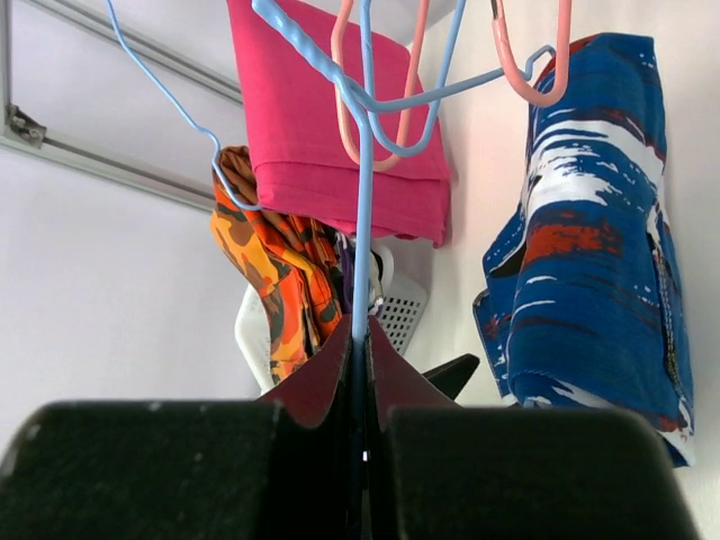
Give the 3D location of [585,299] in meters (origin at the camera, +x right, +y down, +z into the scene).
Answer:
(0.103, 0.012, 0.204)

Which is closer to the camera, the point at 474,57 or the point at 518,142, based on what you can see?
the point at 518,142

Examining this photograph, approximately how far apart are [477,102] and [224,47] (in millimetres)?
515

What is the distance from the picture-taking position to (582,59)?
25.9cm

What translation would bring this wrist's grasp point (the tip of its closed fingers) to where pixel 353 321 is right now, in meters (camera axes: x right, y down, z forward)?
(-0.002, -0.002, -0.017)

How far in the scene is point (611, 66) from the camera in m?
0.25

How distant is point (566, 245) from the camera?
0.22 meters

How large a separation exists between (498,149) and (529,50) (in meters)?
0.12

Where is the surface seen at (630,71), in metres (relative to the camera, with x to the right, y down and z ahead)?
(0.155, -0.118, 0.254)

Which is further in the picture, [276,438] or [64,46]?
[64,46]

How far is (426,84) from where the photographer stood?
665 millimetres

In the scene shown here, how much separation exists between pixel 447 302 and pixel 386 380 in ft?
1.47

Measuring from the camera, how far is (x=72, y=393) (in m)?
0.67

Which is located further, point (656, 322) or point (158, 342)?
point (158, 342)

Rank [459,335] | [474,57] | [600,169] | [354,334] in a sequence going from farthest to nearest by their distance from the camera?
1. [474,57]
2. [459,335]
3. [600,169]
4. [354,334]

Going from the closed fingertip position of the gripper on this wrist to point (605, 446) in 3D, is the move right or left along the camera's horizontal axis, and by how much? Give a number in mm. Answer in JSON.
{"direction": "right", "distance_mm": 19}

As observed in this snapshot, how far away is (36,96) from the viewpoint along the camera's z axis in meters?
0.70

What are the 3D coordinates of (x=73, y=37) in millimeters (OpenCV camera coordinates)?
(-499, -403, 745)

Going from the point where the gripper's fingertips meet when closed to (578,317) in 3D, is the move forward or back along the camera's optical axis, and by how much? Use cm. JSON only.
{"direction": "forward", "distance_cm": 5.1}

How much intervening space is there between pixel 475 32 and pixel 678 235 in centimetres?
41.1

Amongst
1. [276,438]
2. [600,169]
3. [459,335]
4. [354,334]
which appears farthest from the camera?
[459,335]

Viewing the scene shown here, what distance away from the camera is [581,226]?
0.727ft

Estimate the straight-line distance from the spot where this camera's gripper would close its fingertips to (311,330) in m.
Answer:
0.27

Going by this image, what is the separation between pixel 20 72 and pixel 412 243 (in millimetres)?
680

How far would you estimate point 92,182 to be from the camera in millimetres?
715

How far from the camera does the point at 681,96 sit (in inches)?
14.71
